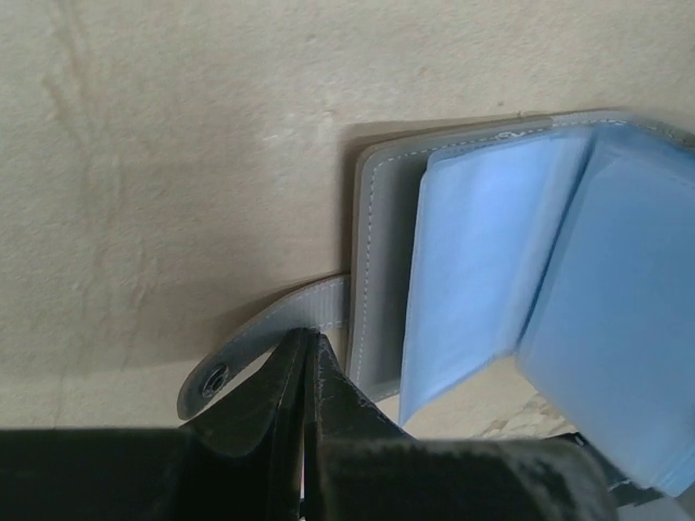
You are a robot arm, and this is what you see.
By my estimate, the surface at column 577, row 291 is 14.8 cm from the camera.
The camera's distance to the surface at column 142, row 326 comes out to 12.6 cm.
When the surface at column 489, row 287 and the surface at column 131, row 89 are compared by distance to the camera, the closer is the surface at column 131, row 89.
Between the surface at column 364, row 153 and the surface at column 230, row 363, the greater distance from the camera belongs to the surface at column 230, row 363.
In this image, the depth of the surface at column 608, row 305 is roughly 14.0 cm.
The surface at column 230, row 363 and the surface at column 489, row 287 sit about 8.3 cm from each other.
